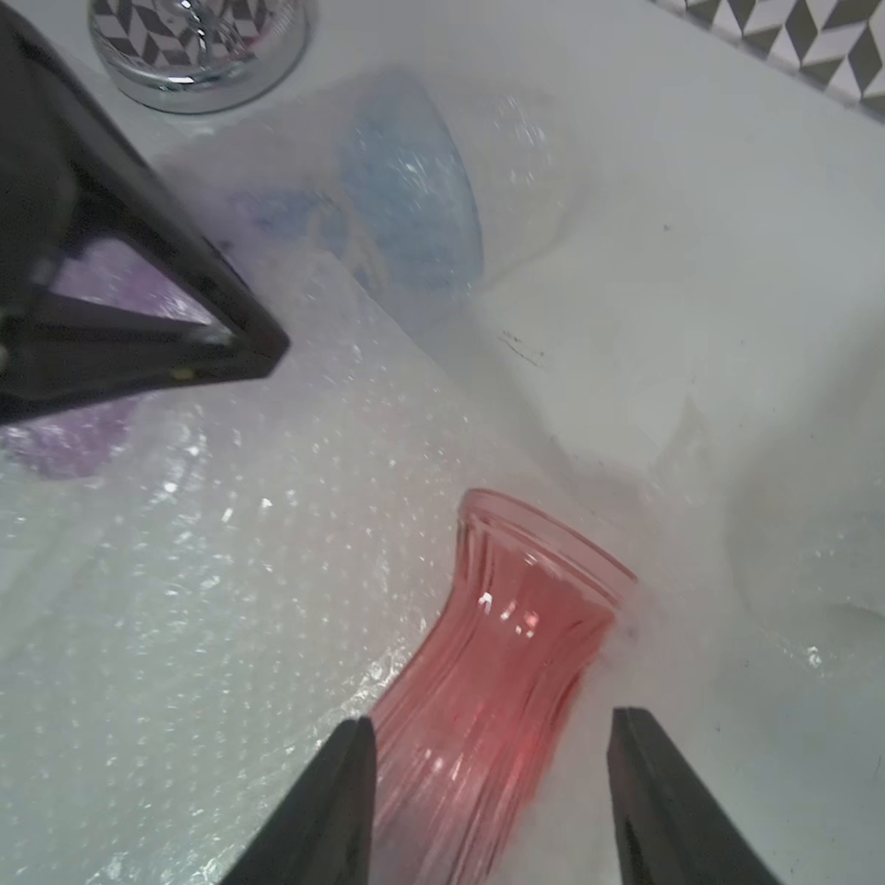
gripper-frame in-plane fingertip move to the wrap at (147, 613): left 14.9 cm, down 8.7 cm
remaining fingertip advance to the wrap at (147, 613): 12.2 cm
